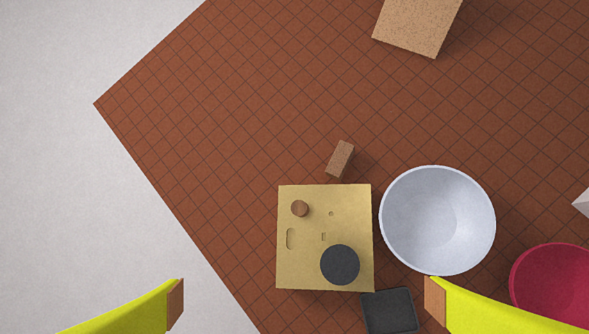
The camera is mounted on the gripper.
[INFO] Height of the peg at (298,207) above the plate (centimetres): 2.3 cm
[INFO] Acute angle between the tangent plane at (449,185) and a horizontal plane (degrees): 46°
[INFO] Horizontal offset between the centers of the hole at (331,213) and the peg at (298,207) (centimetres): 3.9 cm
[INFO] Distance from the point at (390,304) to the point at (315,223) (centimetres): 14.3 cm
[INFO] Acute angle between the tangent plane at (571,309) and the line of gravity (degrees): 54°
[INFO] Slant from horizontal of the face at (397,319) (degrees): 0°
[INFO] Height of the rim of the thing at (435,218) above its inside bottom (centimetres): 4.2 cm
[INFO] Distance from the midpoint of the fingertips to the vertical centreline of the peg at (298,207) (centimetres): 7.8 cm
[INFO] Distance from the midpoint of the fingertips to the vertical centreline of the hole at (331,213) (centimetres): 5.6 cm
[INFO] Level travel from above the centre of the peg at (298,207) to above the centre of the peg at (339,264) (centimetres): 8.3 cm
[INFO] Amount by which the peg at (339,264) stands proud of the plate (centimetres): 1.6 cm
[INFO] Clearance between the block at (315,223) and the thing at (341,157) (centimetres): 1.1 cm
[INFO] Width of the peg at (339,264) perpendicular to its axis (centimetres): 4.8 cm
